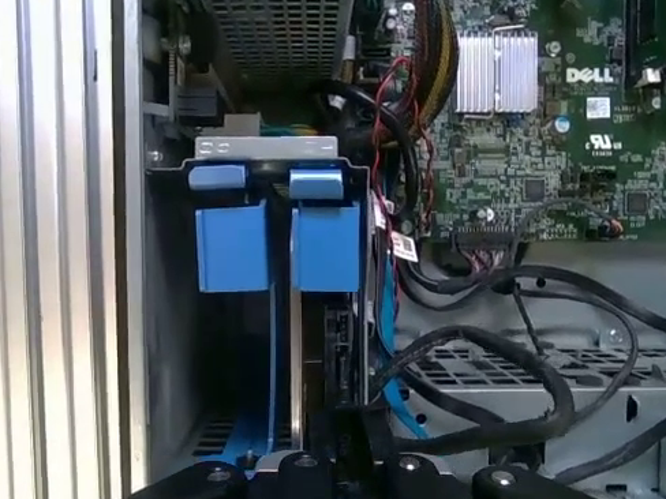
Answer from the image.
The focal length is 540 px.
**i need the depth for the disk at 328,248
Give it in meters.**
~0.164 metres

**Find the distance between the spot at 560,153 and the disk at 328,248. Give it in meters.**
~0.202 metres

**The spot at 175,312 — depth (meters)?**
~0.196 metres

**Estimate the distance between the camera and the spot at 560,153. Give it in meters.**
~0.310 metres

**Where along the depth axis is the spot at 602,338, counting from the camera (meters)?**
~0.322 metres

